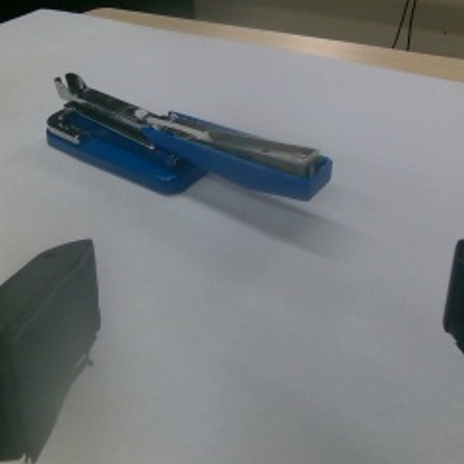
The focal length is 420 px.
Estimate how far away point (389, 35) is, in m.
1.313
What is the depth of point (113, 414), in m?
0.153
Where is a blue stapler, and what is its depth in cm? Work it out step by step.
Pixel: (161, 149)
Opposite edges: (172, 192), (195, 118)
Size in the image = √((195 - 172)² + (192 - 118)²) = 77 px
True size ≈ 4.5 cm
Distance = focal length · true size / size in the image = 420 · 4.5 / 77 = 24.5 cm
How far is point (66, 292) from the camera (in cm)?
7.9
